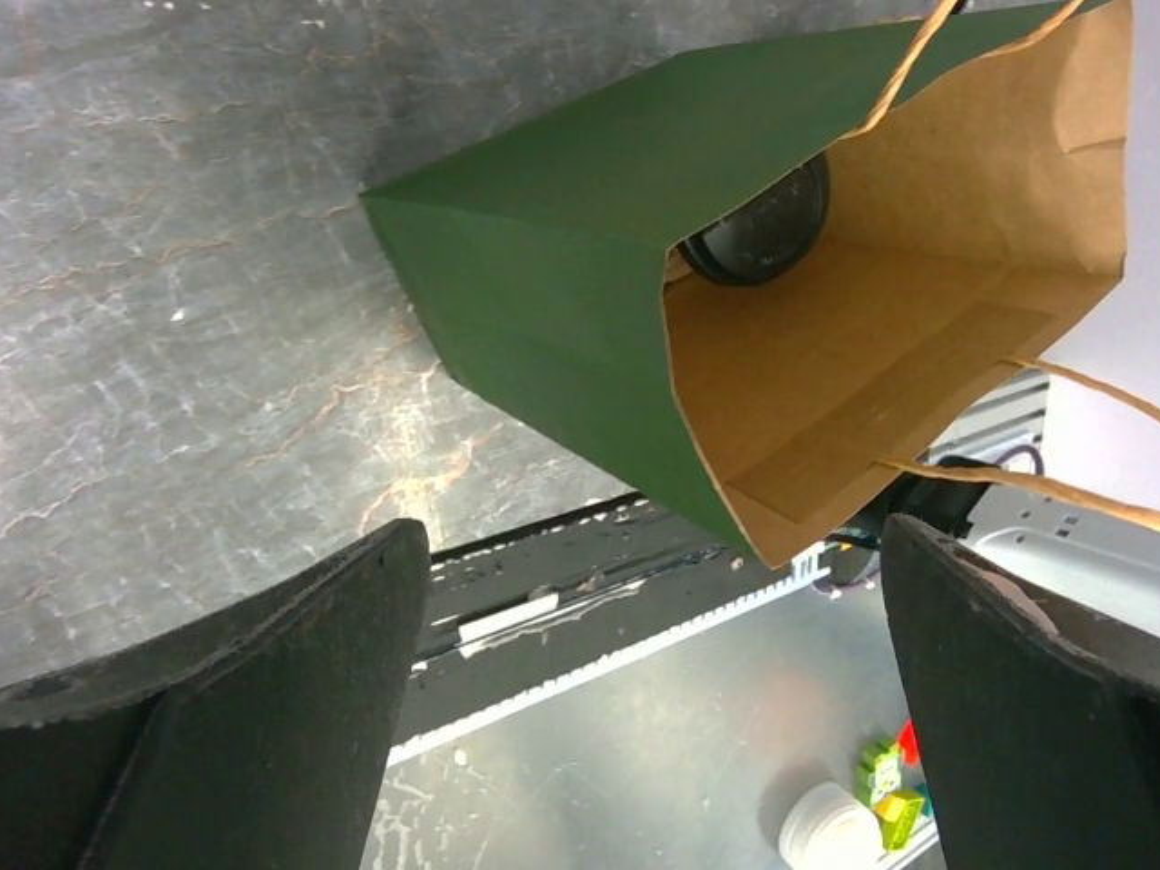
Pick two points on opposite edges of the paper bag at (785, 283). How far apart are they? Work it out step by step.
True span ≈ 27.8 cm
Opposite edges: (504, 407), (1125, 134)
Span in pixels = √((1125 - 504)² + (407 - 134)²) = 678 px
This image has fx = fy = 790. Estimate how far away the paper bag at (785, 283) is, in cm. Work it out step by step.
Depth = focal length · true span / span in pixels = 790 · 27.8 / 678 = 32.4 cm
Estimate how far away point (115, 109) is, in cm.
33.1
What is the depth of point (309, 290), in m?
0.40
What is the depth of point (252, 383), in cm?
39.1
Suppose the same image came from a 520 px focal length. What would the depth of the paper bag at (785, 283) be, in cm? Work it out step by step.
Depth = focal length · true span / span in pixels = 520 · 27.8 / 678 = 21.3 cm
